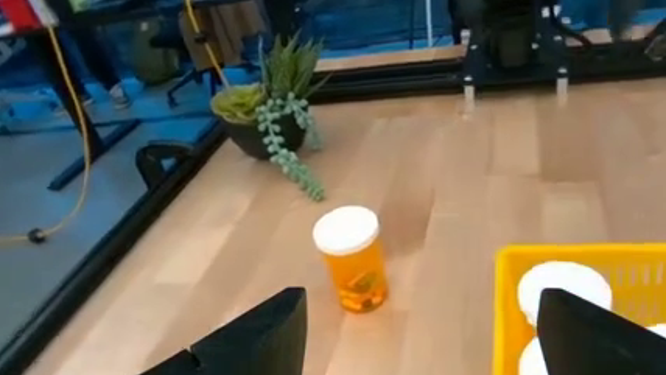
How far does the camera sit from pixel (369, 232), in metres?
0.338 metres.

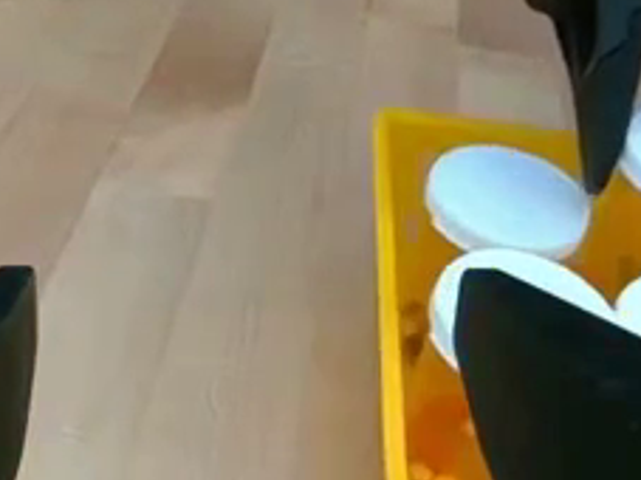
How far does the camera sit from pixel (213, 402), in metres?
0.295 metres.

